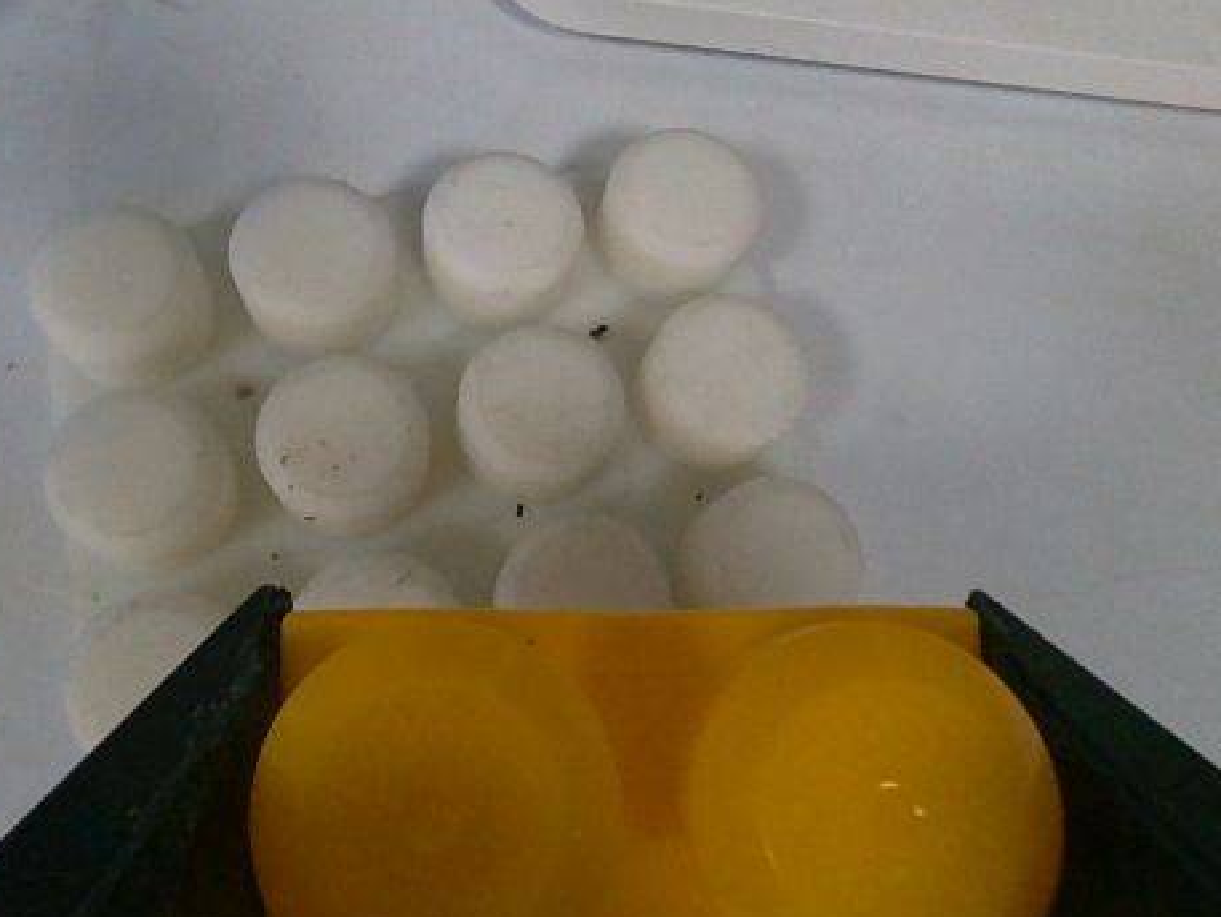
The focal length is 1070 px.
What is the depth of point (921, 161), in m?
0.22
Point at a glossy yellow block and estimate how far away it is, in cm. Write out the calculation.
Position in the image: (438, 809)
Endpoints: (251, 812), (1059, 807)
Size in pixels = √((1059 − 251)² + (812 − 807)²) = 808 px
Real size ≈ 5.5 cm
Depth = focal length × real size / size in pixels = 1070 × 5.5 / 808 = 7.3 cm
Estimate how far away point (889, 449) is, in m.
0.20
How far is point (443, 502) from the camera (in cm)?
17.1
